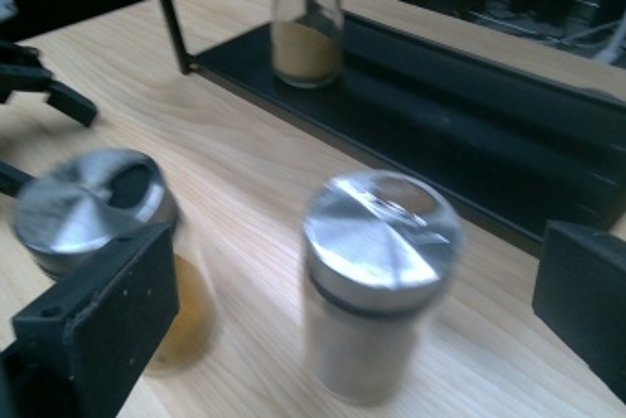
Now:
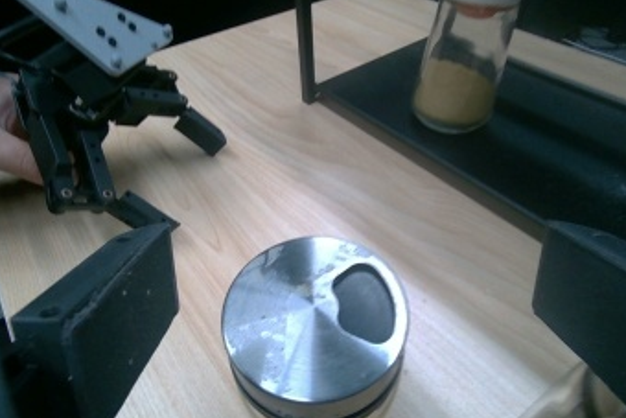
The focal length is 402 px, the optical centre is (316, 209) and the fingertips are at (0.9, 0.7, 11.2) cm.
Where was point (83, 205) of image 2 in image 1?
out of view
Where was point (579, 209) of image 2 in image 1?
[407, 139]
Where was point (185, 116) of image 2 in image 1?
[53, 90]
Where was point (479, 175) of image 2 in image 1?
[328, 120]
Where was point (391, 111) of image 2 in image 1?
[257, 74]
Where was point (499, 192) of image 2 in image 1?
[343, 132]
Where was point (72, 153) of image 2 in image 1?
out of view
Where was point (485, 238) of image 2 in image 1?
[331, 172]
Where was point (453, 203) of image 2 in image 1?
[308, 146]
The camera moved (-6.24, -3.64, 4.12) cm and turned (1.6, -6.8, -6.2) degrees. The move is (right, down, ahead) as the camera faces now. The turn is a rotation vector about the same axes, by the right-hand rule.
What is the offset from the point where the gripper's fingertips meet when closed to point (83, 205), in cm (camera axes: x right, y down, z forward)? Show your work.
Match in image 1: out of view, so can't triangulate
Depth by eye ≈ 24.9 cm
Right of the camera = (x - centre x) × depth / focal length = (83 - 316) × 24.9 / 402 = -14.4 cm
Down from the camera = (y - centre y) × depth / focal length = (205 - 209) × 24.9 / 402 = -0.2 cm
Offset = (right, down, depth) - fingertips = (-14.4, -0.2, 24.9) - (0.9, 0.7, 11.2) = (-15.3, -0.9, 13.7) cm
Between the fingers? no
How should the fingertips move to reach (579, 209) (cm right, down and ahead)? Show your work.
Match in image 1: (407, 139)
Lens distortion: small
Corrected for the turn = (407, 139) rotated by (-1.6, 6.8, 6.2) degrees = (465, 161)
Parallax in x = 465 - 579 = -114 px
Pixels from centre = 465 - 316 = 149 px
Depth = (focal length × move right - pixels from centre × move ahead) / parallax = (402 × (-6.24) - 149 × 4.12) / (-114) = (-2508.48 - 613.88) / (-114) = -3122.36 / (-114) = 27.4 cm
Right of the camera ≈ 18.1 cm
Down from the camera ≈ -0.1 cm
Offset = (right, down, depth) - fingertips = (18.1, -0.1, 27.4) - (0.9, 0.7, 11.2) = (17.2, -0.8, 16.2) cm
Between the fingers? no
